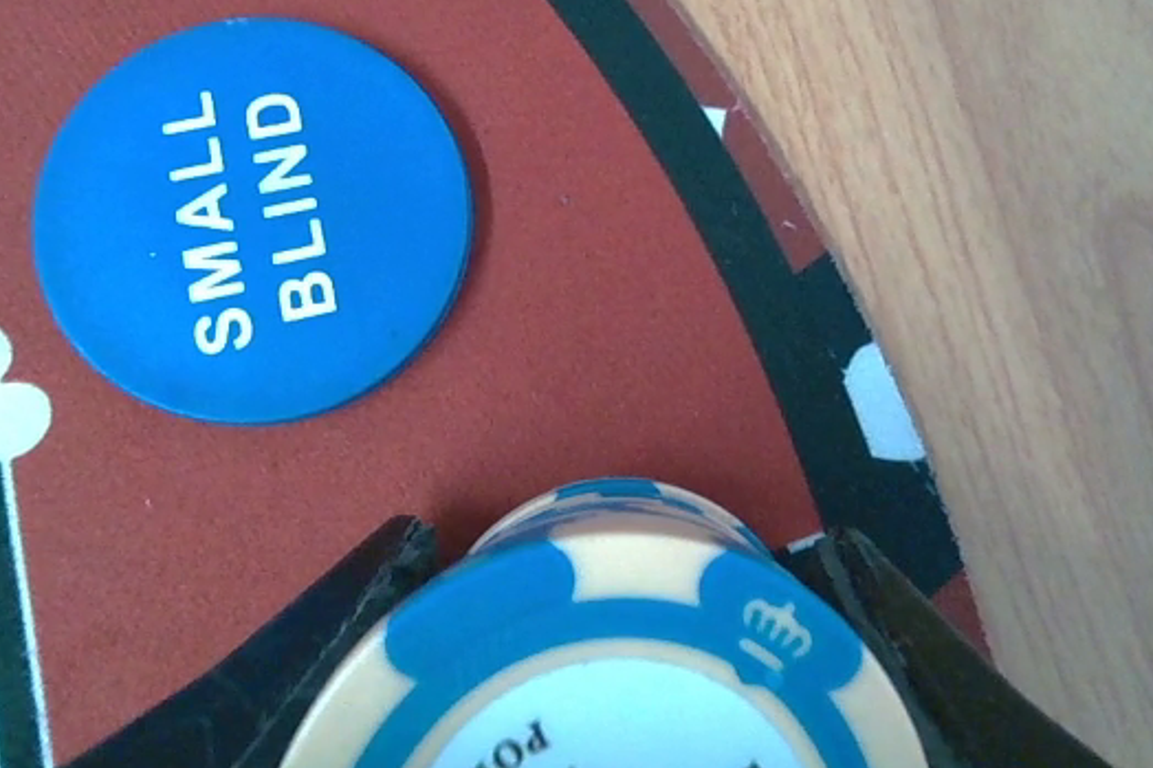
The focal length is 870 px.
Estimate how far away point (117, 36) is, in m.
0.104
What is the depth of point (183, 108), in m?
0.101
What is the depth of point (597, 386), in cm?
10.4
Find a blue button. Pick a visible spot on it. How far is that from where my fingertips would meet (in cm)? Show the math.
Where the fingertips would meet: pixel (628, 557), depth: about 9.6 cm
Blue button: pixel (256, 207), depth: about 9.9 cm
Ahead = object depth - fingertip depth = 9.9 - 9.6 = 0.3 cm
Right of the fingertips: about -4.3 cm
Down from the fingertips: about -3.9 cm
Total distance = sqrt(ahead^2 + right^2 + down^2) = sqrt(0.3^2 + (-4.3)^2 + (-3.9)^2) = 5.8 cm
